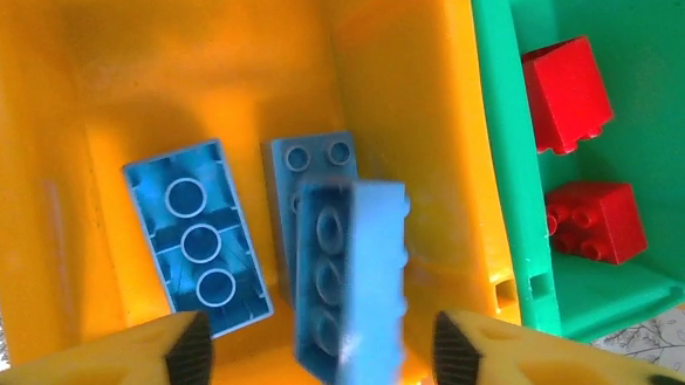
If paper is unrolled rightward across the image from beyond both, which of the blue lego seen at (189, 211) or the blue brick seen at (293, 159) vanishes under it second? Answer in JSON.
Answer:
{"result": "the blue brick"}
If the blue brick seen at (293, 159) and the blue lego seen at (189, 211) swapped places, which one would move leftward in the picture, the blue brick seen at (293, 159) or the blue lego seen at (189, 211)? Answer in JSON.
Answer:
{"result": "the blue brick"}
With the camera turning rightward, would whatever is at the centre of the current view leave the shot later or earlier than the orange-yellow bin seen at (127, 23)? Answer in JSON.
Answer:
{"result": "later"}
